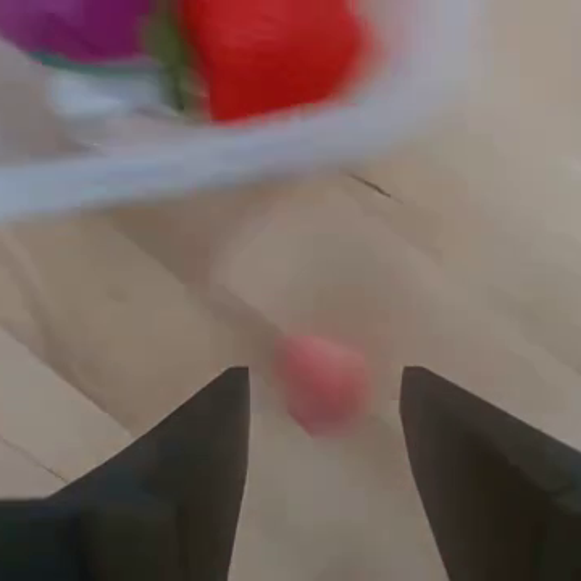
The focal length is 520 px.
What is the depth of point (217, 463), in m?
0.071
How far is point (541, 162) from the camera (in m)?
0.136
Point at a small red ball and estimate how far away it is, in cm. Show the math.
Position in the image: (321, 368)
Endpoints: (322, 339), (322, 434)
Size in the image = 434 - 339 = 95 px
Actual size: about 2.8 cm
Depth = focal length * actual size / size in the image = 520 * 2.8 / 95 = 15.3 cm
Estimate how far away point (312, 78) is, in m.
0.107
